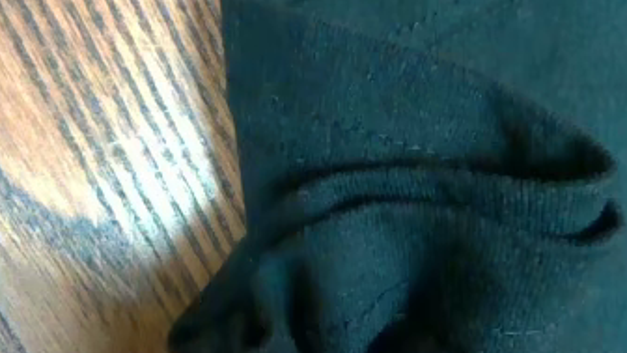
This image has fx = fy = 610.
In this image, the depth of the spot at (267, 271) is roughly 9.7 cm.
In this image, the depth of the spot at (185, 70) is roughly 10.2 cm.
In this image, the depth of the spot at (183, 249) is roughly 10.3 cm.
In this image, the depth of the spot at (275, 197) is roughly 10.2 cm.
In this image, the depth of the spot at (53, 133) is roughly 9.5 cm.
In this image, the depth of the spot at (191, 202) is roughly 10.3 cm.
